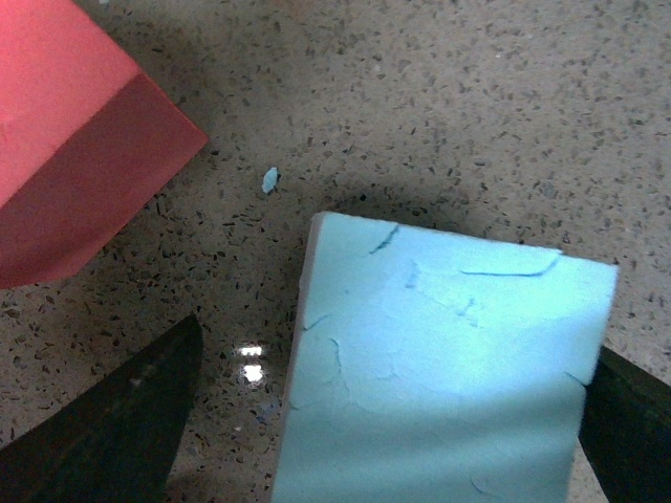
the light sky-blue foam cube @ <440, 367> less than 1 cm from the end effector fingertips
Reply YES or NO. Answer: NO
